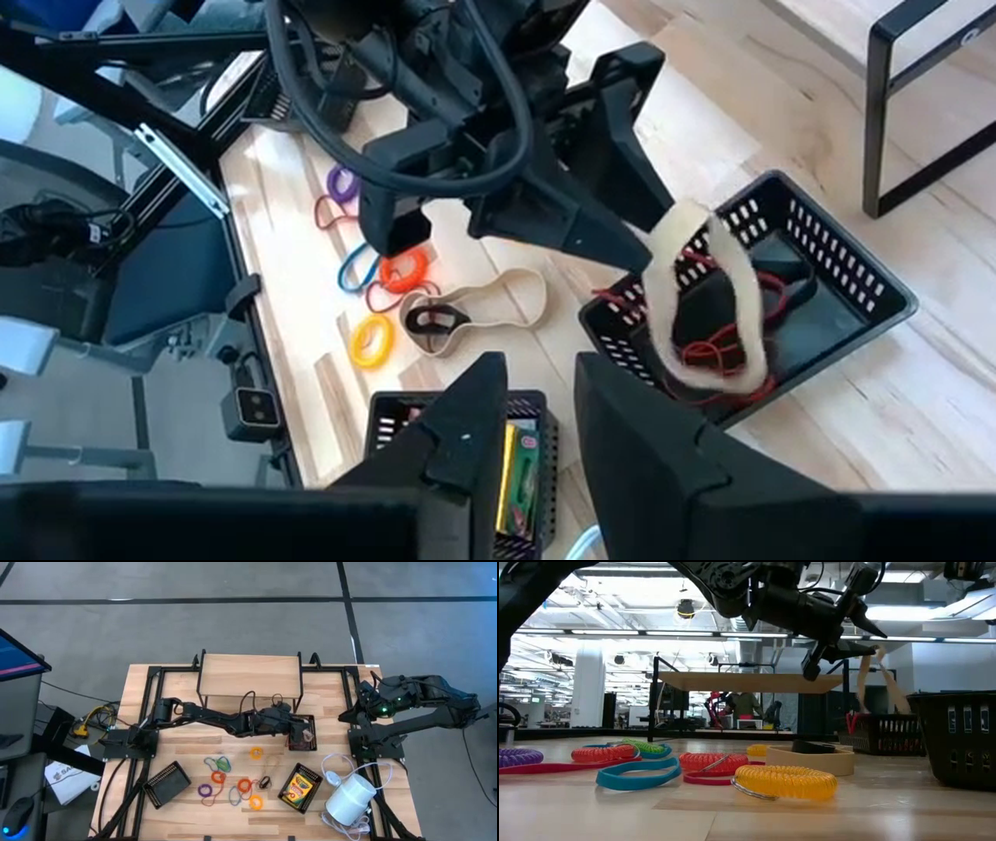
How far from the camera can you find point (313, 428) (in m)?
0.547

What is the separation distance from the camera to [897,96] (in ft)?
1.225

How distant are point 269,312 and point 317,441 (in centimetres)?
17.3

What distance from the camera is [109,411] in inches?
90.04

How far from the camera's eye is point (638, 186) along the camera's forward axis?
0.842ft

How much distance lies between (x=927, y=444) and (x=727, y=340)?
0.387 ft

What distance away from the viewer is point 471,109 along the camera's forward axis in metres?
0.245

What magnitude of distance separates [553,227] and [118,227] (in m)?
0.862

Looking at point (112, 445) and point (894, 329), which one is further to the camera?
point (112, 445)

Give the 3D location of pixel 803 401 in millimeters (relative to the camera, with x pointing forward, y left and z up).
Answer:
(349, -188, -75)

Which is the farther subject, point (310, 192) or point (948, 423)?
point (310, 192)

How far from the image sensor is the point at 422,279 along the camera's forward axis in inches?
21.00

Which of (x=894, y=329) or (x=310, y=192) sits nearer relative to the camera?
(x=894, y=329)

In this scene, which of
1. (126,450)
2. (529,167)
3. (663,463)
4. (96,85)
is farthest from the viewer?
(126,450)

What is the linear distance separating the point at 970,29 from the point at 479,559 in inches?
11.25

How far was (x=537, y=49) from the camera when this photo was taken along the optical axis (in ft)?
0.850

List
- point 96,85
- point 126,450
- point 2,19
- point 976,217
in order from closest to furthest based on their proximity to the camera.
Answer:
point 976,217 → point 2,19 → point 96,85 → point 126,450

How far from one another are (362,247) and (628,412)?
535 millimetres

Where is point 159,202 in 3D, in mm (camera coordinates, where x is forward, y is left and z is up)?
(831, 508, 116)

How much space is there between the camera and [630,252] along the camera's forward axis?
235 mm

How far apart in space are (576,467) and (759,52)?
342 mm

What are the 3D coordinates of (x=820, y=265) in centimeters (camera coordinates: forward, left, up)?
(36.0, -20.5, 0.9)

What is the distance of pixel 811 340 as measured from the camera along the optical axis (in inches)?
13.98
